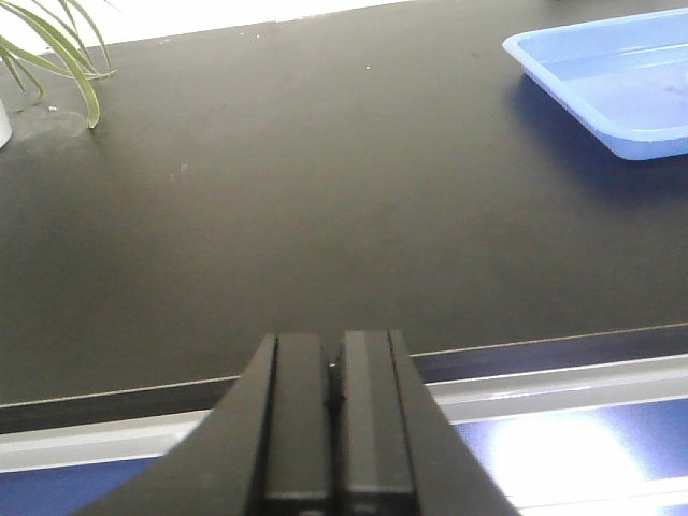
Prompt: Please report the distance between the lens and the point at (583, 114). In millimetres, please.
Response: Its depth is about 393 millimetres.

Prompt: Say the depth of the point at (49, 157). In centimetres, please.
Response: 53.8 centimetres or so.

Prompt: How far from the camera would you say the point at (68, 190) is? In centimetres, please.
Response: I'd estimate 47.5 centimetres.

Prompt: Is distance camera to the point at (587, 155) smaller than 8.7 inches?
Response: no

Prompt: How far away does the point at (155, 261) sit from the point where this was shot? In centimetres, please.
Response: 37.1 centimetres from the camera.

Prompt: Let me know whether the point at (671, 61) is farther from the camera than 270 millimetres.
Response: yes

